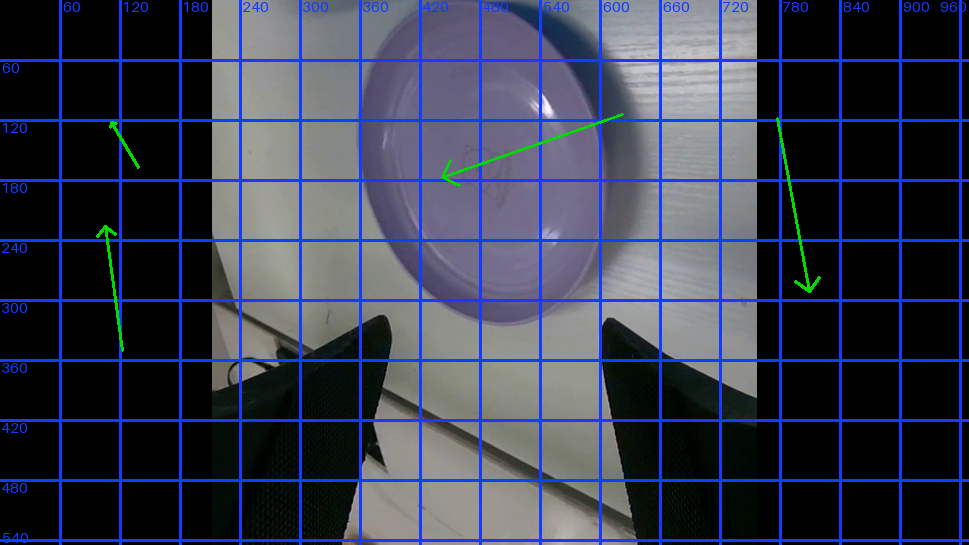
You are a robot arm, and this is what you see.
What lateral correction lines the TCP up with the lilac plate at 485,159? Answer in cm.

left by 1.3

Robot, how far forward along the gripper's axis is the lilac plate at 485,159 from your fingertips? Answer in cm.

16.0

